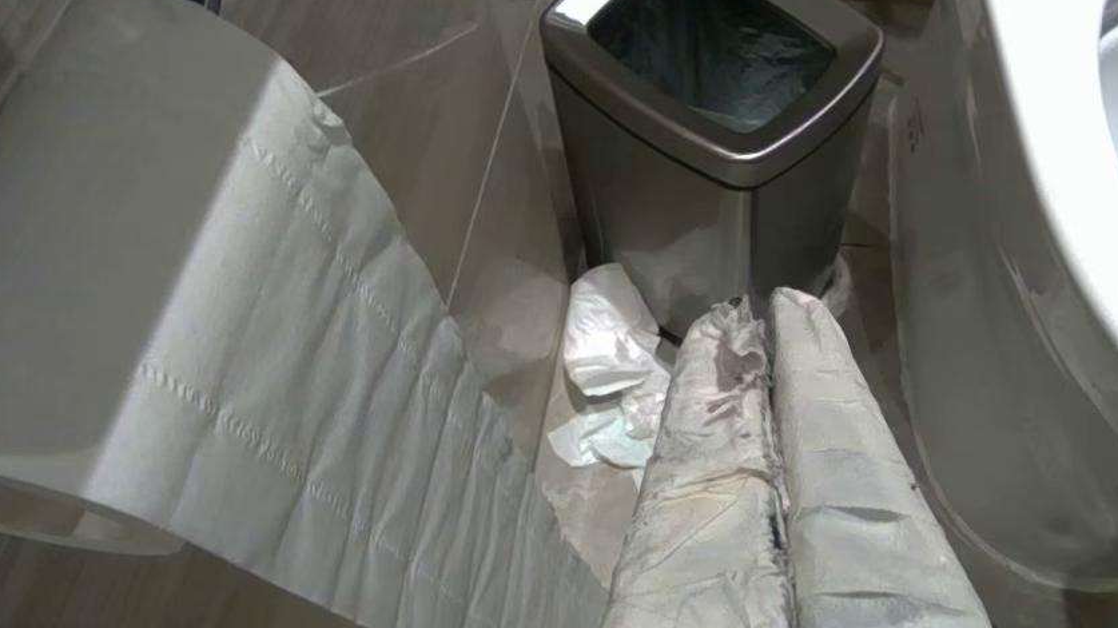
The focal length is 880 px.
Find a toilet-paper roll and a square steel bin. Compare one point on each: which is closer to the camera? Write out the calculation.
Toilet-paper roll: at (88, 281), depth ≈ 16.0 cm
Square steel bin: at (711, 132), depth ≈ 60.1 cm
Comparison: 16.0 < 60.1
Closer to the camera: toilet-paper roll
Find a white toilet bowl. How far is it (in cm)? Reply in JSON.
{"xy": [1021, 320], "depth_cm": 45.2}
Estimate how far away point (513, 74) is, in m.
0.65
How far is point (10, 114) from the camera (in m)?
0.17
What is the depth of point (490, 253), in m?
0.64
